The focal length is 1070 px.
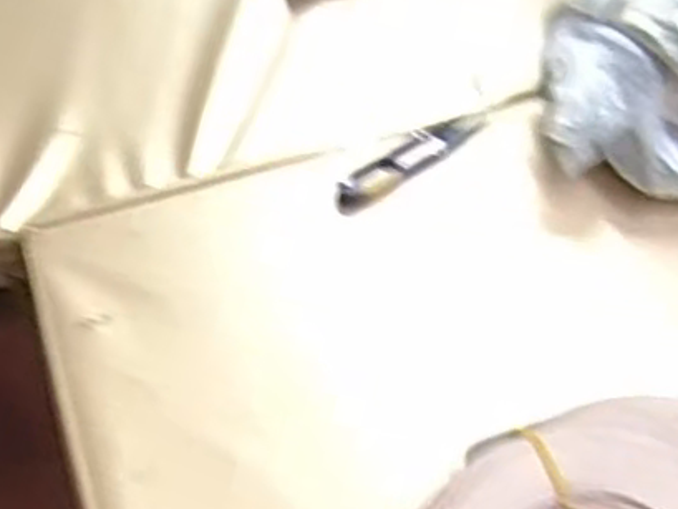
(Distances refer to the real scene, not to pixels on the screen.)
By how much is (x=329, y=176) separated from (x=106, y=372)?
0.518ft

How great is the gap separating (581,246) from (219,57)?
23.7 cm

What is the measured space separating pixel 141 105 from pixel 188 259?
0.376ft

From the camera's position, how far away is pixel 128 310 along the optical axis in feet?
1.734

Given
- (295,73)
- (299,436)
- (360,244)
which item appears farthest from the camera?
(295,73)

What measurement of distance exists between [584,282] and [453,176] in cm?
9.2

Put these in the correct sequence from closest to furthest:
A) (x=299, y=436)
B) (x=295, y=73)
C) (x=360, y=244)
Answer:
(x=299, y=436) < (x=360, y=244) < (x=295, y=73)

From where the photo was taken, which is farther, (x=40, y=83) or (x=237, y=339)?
(x=40, y=83)

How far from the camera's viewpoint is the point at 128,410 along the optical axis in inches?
19.79

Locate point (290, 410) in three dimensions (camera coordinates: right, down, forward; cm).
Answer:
(-2.3, 7.3, 50.6)

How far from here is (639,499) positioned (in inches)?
18.07

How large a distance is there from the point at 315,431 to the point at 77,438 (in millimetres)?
110

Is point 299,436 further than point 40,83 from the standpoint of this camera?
No

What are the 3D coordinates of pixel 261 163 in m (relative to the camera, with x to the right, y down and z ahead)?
(-0.042, -0.050, 0.586)

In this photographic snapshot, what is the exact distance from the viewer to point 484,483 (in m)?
0.450

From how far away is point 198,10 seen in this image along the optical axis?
65.2cm

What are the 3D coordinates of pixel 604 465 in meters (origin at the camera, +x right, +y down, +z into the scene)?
(0.117, 0.093, 0.468)

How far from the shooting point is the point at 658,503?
0.459 meters

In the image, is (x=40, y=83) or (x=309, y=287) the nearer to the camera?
(x=309, y=287)

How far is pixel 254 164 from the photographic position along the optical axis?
0.589 m

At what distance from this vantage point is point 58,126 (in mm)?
601

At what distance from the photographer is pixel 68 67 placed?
0.623 m

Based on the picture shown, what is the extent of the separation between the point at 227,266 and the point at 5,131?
156 mm
